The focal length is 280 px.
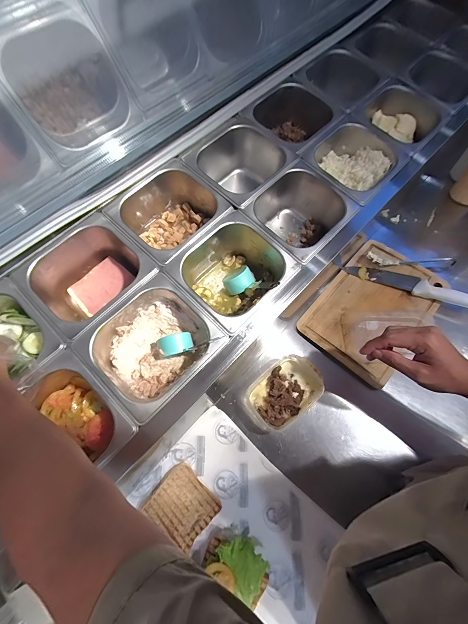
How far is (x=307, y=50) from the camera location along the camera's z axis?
631 millimetres

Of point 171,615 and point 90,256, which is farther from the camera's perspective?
point 90,256

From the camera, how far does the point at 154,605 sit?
15.3 cm

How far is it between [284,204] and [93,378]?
0.50 meters

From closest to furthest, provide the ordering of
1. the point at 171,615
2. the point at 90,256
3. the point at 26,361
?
the point at 171,615 → the point at 26,361 → the point at 90,256

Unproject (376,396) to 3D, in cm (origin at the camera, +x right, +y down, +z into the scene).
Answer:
(27.8, 16.5, 53.9)

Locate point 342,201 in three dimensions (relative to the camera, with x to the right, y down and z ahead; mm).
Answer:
(208, -213, 533)

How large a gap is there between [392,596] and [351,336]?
0.43 meters

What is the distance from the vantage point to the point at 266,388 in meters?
0.52

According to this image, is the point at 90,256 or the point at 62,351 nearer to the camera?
the point at 62,351

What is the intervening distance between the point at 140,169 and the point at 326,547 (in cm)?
71.0

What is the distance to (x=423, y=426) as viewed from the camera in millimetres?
505

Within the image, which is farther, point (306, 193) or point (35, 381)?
point (306, 193)

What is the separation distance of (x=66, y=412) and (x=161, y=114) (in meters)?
0.55

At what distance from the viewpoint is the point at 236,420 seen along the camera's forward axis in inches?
20.25

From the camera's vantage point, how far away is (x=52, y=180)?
0.46m

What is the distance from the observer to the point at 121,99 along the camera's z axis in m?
0.48

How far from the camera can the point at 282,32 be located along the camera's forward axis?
73.6 centimetres

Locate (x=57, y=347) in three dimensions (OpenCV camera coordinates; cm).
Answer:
(-25.8, 5.2, 40.6)

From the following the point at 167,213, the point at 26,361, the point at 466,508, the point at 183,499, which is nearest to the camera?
the point at 466,508

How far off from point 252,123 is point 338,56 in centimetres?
35.7

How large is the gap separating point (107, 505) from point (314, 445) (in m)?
0.37

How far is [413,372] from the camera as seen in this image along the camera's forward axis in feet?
1.15
